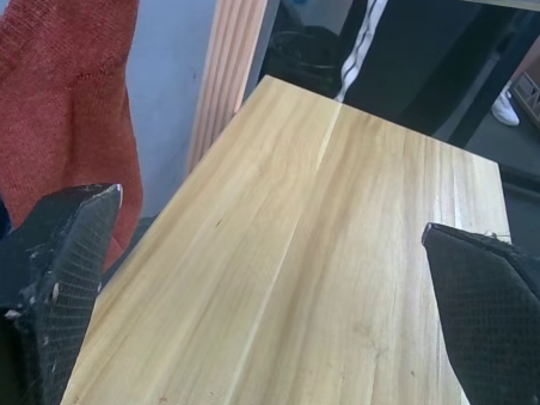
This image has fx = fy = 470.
- nearer to lens (the spot at x=339, y=332 / the spot at x=186, y=386): spot at x=186, y=386
- nearer to lens (the spot at x=147, y=257 / the spot at x=115, y=344): spot at x=115, y=344
- nearer to lens (the spot at x=215, y=332 / the spot at x=61, y=280): spot at x=61, y=280
- camera depth of the spot at x=182, y=300 (centimeters): 34.0
